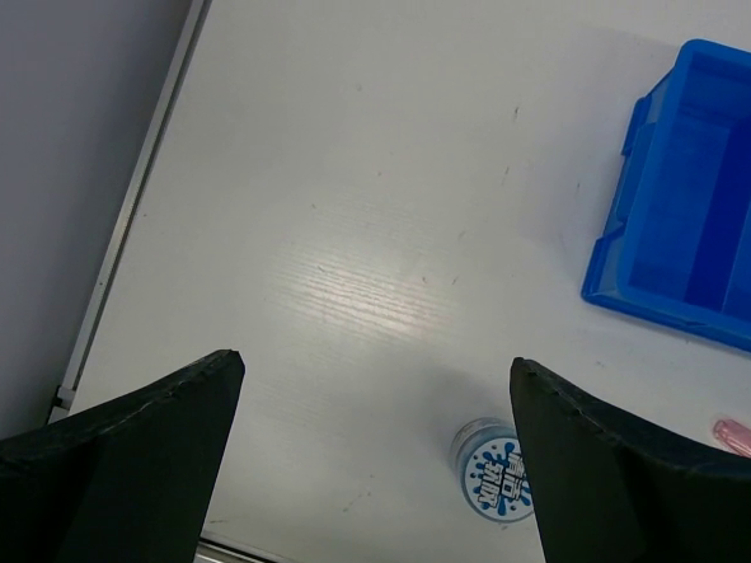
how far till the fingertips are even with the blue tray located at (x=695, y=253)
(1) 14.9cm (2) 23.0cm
2
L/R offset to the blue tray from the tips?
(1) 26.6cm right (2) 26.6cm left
1
